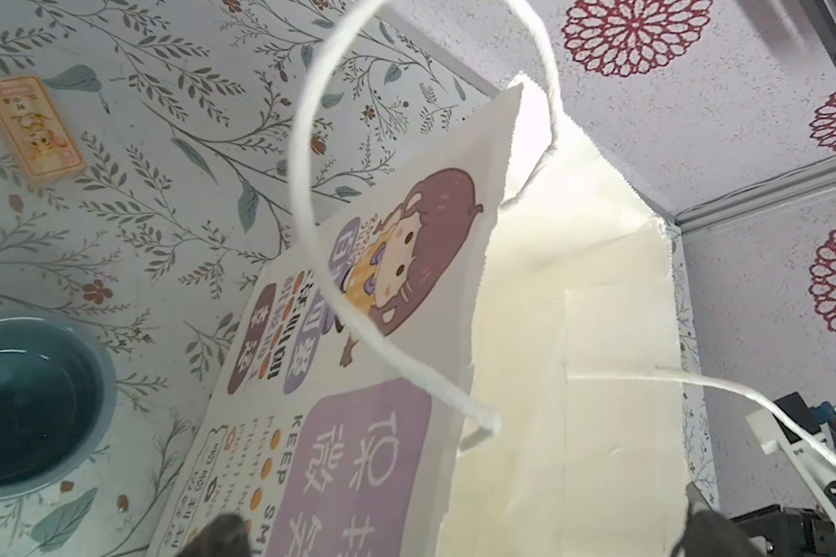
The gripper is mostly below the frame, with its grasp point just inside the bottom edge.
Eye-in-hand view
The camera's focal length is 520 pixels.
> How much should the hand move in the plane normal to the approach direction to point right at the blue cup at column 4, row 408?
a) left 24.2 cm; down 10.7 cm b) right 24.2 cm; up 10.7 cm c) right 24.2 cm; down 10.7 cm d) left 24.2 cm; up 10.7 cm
a
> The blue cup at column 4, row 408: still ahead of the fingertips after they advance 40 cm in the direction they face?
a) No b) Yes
a
